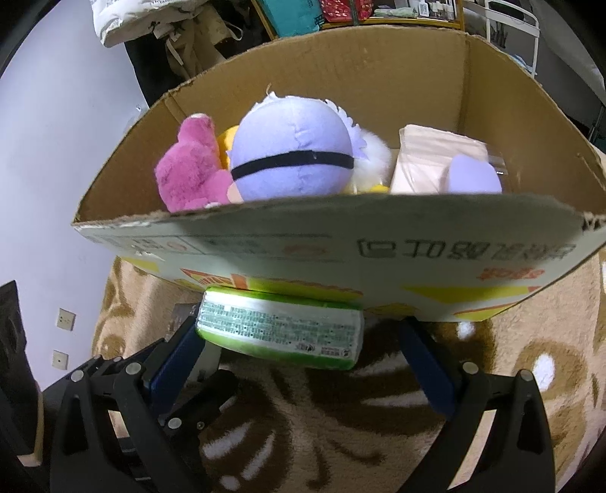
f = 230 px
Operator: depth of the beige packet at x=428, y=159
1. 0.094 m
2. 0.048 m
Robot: 1
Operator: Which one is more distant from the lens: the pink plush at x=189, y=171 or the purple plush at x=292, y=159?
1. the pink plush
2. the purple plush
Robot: 1
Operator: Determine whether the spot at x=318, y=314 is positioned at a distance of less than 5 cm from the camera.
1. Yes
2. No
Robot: 2
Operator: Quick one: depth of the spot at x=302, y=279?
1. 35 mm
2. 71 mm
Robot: 2
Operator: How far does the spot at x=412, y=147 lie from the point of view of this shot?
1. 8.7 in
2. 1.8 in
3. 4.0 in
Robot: 3
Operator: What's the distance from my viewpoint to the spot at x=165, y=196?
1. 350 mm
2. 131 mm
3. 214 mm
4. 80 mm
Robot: 2
